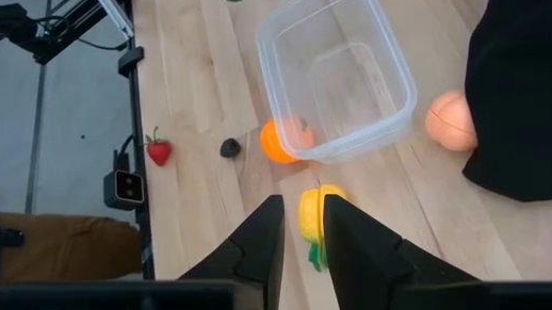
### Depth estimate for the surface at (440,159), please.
32.2 cm

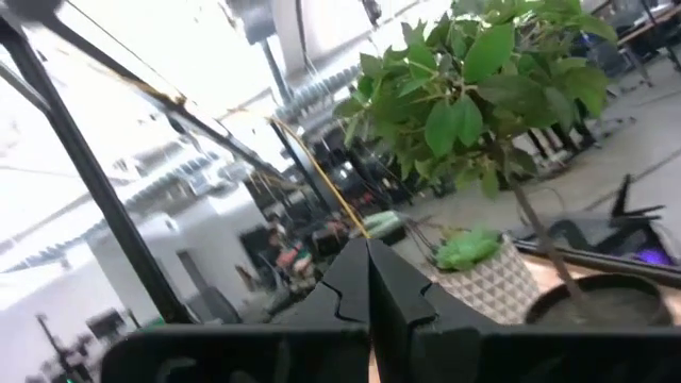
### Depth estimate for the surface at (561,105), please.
26.0 cm

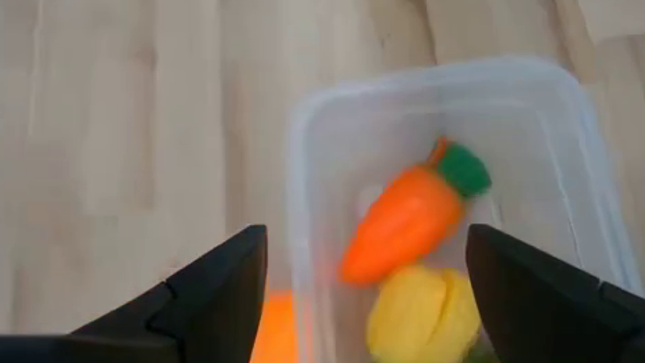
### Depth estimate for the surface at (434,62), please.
27.5 cm

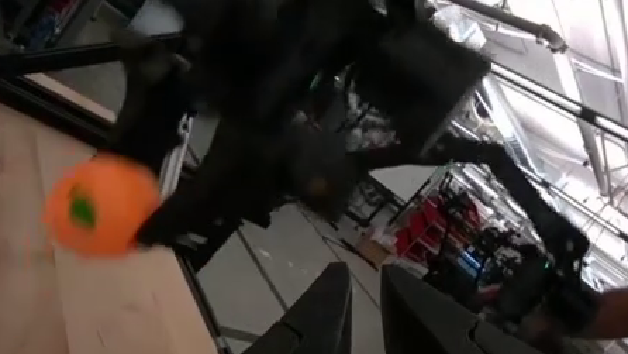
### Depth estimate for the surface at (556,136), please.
491.6 cm

